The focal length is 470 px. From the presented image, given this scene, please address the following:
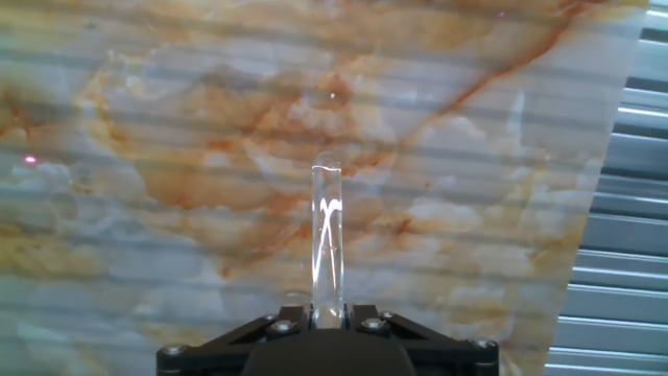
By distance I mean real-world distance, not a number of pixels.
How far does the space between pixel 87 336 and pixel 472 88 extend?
43.8cm

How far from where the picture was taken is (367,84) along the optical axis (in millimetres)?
393

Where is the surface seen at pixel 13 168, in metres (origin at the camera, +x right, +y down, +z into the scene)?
(-0.279, -0.013, 0.408)

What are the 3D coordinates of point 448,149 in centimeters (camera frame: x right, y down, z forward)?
(9.8, -3.0, 41.8)

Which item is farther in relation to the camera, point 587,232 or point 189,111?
point 587,232

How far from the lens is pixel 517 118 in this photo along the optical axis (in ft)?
1.344

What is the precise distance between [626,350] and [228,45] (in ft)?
1.675

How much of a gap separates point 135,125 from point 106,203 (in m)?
0.079

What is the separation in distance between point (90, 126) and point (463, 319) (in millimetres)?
395

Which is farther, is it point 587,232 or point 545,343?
point 545,343

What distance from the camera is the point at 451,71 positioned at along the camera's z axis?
15.44 inches

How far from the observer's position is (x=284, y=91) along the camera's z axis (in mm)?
393

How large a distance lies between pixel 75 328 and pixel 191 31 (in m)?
0.315

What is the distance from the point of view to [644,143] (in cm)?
42.4

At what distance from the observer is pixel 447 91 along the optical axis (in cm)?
39.8

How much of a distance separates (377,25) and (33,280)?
1.288 ft

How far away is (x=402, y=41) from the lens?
1.252ft

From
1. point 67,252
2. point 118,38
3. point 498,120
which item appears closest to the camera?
point 118,38

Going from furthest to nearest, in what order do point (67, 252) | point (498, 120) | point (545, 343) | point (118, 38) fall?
point (545, 343) → point (67, 252) → point (498, 120) → point (118, 38)

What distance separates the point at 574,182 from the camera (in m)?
0.434

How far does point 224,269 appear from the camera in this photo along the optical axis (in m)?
0.452

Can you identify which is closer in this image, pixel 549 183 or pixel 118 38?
pixel 118 38

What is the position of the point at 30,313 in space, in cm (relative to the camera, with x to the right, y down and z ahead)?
(-29.9, 12.7, 46.1)
